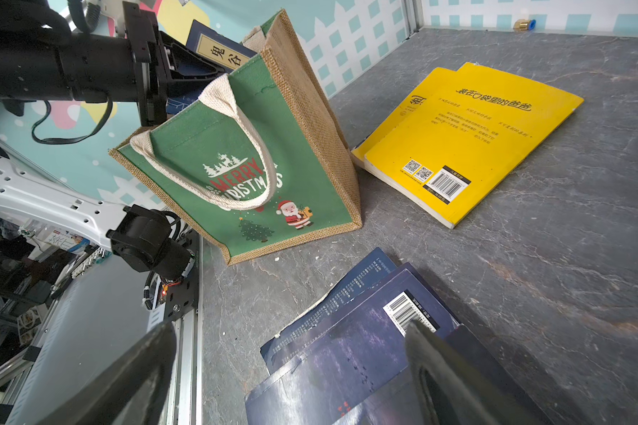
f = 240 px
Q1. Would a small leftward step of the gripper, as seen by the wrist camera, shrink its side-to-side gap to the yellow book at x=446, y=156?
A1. no

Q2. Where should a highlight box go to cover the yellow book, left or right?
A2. right

